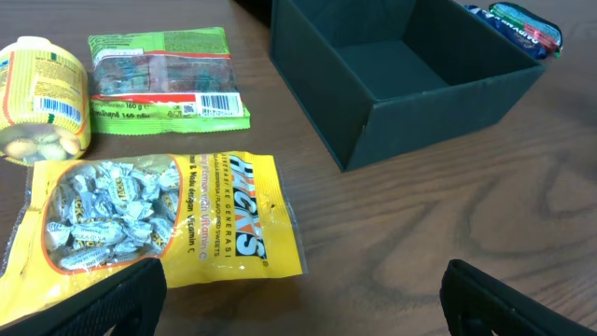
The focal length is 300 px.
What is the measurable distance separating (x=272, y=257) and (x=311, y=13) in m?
0.27

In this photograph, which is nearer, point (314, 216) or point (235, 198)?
point (235, 198)

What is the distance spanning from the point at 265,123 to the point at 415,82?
199 mm

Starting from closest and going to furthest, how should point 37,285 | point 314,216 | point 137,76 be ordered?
point 37,285
point 314,216
point 137,76

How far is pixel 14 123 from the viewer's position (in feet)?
0.62

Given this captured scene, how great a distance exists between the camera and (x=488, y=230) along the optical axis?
0.845ft

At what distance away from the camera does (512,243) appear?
0.832ft

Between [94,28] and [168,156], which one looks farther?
[94,28]

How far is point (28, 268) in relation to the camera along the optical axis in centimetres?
15.9

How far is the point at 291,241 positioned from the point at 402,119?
12.8cm

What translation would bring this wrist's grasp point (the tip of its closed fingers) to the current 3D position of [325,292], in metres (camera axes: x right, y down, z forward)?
(0.017, 0.051, 0.112)

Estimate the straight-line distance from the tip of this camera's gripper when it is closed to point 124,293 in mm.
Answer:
48

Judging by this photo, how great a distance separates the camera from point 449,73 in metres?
0.37

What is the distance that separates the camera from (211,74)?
0.946ft

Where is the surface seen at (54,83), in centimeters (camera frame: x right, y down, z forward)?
(-17.7, -6.1, 21.5)

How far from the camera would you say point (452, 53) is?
13.94 inches

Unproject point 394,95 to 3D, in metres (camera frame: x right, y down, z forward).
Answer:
(0.106, -0.084, 0.347)

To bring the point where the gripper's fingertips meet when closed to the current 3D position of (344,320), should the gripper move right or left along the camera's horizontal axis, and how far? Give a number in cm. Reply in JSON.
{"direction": "right", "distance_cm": 2.9}

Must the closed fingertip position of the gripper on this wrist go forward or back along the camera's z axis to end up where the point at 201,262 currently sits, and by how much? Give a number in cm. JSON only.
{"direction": "forward", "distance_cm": 8.3}

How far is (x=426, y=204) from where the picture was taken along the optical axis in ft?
0.87

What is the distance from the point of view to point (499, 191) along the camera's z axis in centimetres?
28.6

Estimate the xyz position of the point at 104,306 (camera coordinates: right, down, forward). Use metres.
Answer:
(-0.045, 0.031, 0.068)

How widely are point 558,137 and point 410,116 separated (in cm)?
24.0

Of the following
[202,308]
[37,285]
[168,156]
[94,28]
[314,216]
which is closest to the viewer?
[37,285]

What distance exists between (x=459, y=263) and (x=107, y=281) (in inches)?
3.76

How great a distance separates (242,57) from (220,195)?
20.9cm

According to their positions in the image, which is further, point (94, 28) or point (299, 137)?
point (94, 28)
